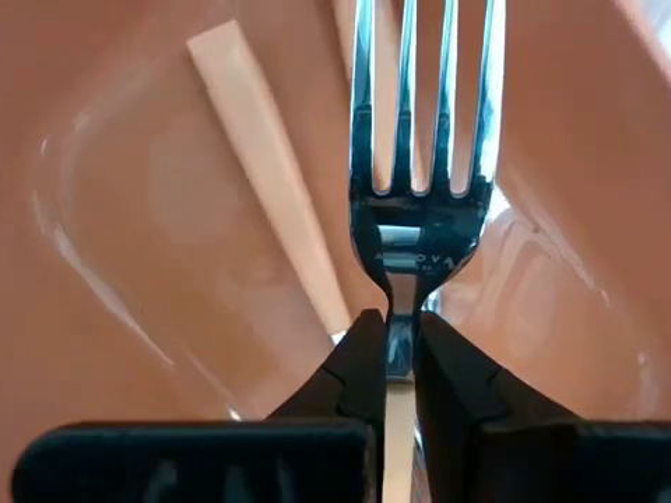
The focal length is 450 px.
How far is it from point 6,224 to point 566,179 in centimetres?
20.4

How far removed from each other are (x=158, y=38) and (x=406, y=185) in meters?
0.11

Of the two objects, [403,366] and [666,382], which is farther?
[666,382]

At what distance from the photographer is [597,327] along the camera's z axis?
0.565ft

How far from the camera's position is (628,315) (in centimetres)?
17.1

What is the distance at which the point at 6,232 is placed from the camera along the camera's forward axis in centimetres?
16.6

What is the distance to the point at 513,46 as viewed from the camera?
0.15 m

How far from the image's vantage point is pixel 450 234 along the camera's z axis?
98 mm

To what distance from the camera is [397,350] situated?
97 mm

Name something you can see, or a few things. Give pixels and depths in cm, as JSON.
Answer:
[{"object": "orange-handled fork", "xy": [404, 214], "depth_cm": 9.8}]

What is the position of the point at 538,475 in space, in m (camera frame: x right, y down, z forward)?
(0.021, 0.023, 0.046)

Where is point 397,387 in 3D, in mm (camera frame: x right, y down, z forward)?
(13, 29, 95)

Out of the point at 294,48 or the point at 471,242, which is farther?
the point at 294,48

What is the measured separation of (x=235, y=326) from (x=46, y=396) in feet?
0.25

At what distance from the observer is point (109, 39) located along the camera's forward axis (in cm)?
15.4

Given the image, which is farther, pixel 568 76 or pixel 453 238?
pixel 568 76

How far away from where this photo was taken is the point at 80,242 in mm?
169
